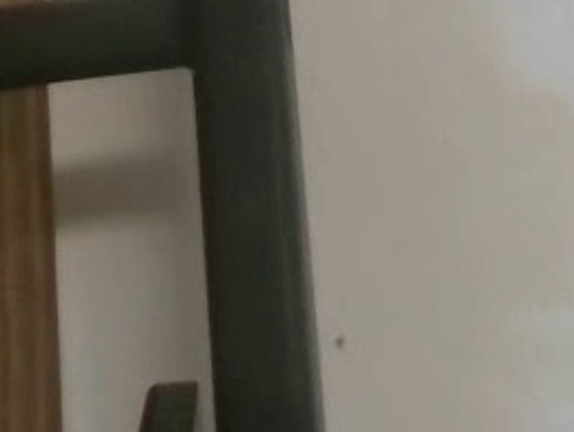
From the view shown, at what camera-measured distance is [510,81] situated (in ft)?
0.892

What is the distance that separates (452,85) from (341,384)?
64 millimetres

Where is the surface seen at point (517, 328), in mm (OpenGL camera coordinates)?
(44, -22, -262)

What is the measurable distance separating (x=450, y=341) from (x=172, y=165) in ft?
0.212

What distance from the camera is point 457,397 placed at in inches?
10.26

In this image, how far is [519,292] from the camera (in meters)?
0.264

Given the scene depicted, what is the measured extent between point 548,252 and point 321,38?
6.3 centimetres

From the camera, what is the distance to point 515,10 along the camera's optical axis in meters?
0.275

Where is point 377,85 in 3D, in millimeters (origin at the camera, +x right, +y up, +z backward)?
(18, 27, -274)

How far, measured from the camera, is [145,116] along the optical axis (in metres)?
0.268

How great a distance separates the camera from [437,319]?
264mm

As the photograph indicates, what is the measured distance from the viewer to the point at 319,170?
27.1cm

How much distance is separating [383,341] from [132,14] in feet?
0.287

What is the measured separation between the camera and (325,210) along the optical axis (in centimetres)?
27.0

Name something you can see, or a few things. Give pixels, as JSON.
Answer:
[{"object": "handle", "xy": [252, 205]}]
